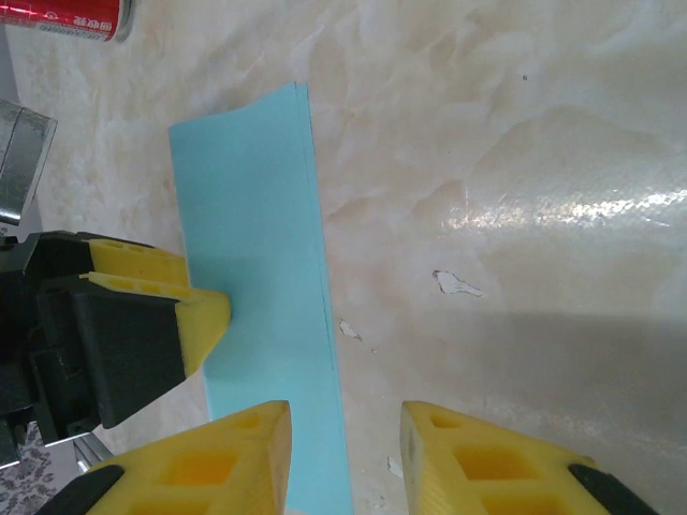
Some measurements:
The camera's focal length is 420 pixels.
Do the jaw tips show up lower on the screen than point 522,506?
No.
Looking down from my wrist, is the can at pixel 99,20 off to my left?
Yes.
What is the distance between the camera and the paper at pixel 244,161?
20.1 cm.
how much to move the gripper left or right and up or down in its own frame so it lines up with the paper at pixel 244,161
Left by 4.7 cm, up by 2.8 cm.
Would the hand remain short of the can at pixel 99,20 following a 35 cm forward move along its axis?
No.
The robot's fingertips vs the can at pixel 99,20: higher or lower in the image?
Lower.
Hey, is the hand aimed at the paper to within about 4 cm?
No.
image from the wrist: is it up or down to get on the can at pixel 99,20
Up.
